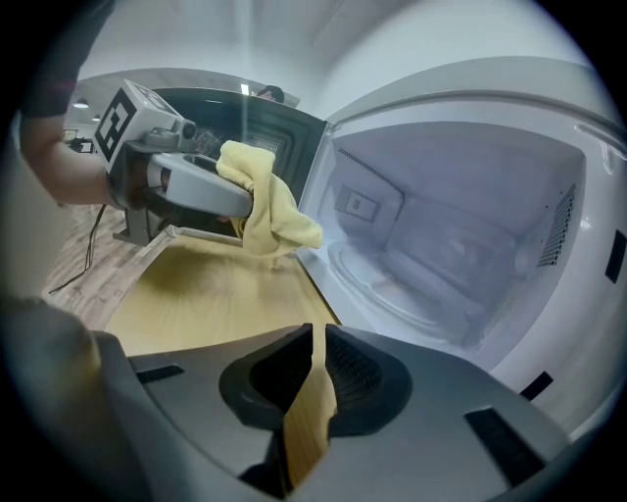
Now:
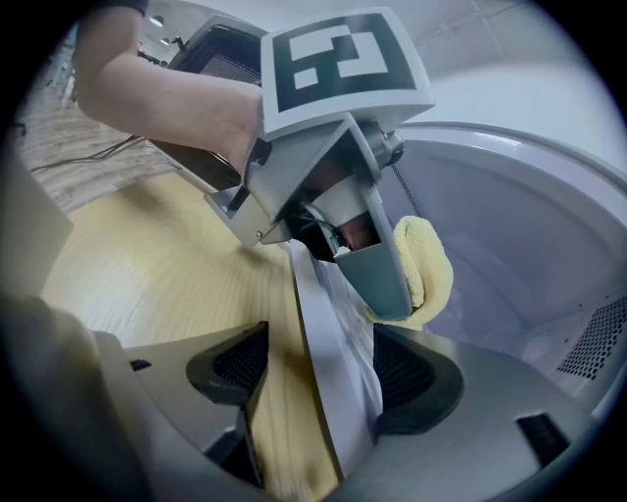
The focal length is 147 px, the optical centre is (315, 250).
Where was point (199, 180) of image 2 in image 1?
[202, 233]
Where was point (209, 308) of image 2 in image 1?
[260, 318]
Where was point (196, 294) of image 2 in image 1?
[247, 313]
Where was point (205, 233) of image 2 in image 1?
[230, 271]
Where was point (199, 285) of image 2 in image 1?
[246, 306]
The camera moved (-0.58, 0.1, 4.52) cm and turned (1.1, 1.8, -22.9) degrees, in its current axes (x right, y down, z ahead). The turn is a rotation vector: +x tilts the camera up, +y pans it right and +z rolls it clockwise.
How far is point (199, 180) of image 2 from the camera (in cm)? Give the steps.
Same point in image 1: (202, 233)
Lens distortion: too large to triangulate
Estimated depth ≈ 17.9 cm
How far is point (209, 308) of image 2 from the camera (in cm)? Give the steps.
Same point in image 1: (260, 318)
Lens distortion: too large to triangulate
Estimated depth ≈ 9.3 cm
